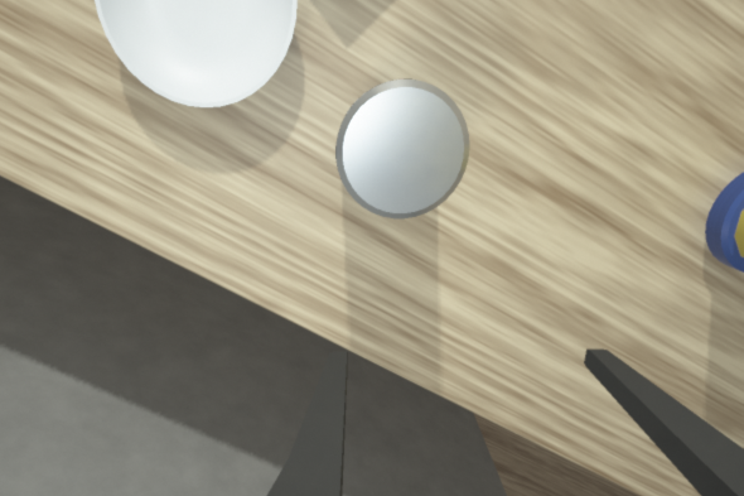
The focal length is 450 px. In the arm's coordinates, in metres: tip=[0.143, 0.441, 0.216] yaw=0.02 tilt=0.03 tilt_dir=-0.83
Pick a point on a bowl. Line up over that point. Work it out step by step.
Bowl: pixel (199, 39)
Spot straight below the gripper: (398, 212)
Error right in the picture: about -0.131 m
Error up in the picture: about 0.105 m
Picture right, in the arm's axes = (cos(yaw), sin(yaw)) = (cos(0.02), sin(0.02)) = (1.000, 0.020)
Picture up, in the arm's axes = (-sin(yaw), cos(yaw)) = (-0.020, 1.000)
Move = error right * picture right + error up * picture up = -0.131 * (1.000, 0.020) + 0.105 * (-0.020, 1.000) = (-0.133, 0.102) m
Goal = tip + move = (0.143, 0.441) + (-0.133, 0.102) = (0.010, 0.543) m
Length of the move = sqrt((-0.133)^2 + 0.102^2) = 0.168 m
Lined up to begin with (within 0.02 m)? 0.168 >= 0.02, so no
